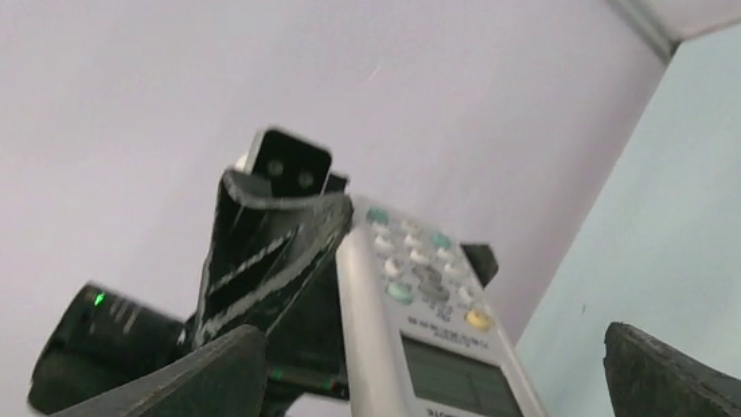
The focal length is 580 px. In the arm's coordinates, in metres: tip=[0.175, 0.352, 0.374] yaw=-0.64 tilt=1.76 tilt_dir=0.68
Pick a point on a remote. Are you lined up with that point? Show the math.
Remote: pixel (455, 380)
Going straight down, the gripper lands at: (434, 340)
Gap right in the picture: about 0.011 m
Gap up in the picture: about -0.024 m
Picture right, in the arm's axes = (cos(yaw), sin(yaw)) = (cos(-0.64), sin(-0.64)) = (0.802, -0.597)
Picture up, in the arm's axes = (-sin(yaw), cos(yaw)) = (0.597, 0.802)
Move = gap right * picture right + gap up * picture up = 0.011 * (0.802, -0.597) + (-0.024) * (0.597, 0.802) = (-0.006, -0.026) m
New position = tip + move = (0.175, 0.352) + (-0.006, -0.026) = (0.169, 0.326) m
Distance to move = sqrt((-0.006)^2 + (-0.026)^2) = 0.027 m
Lined up (within 0.02 m)? 0.027 >= 0.02, so no
